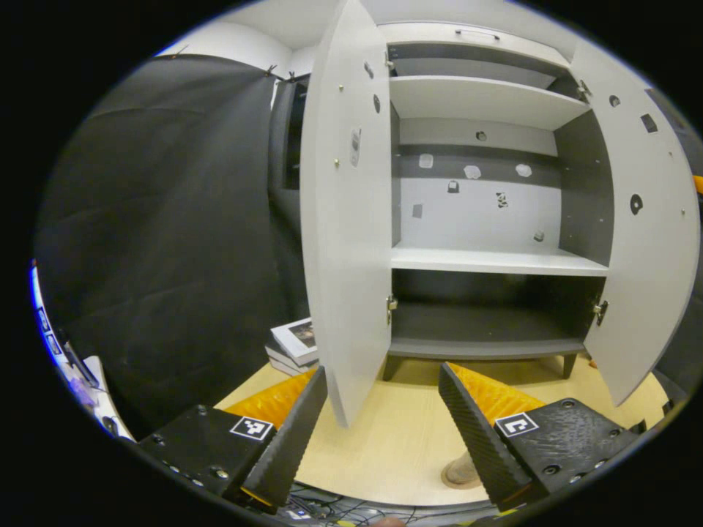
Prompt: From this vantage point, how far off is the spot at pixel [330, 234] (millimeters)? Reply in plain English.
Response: I'd estimate 183 millimeters.

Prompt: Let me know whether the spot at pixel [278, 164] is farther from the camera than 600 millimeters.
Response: yep

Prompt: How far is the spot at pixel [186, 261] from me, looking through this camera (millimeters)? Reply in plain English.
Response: Roughly 681 millimeters.

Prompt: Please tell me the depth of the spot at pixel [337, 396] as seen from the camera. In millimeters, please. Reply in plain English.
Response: Estimated at 204 millimeters.

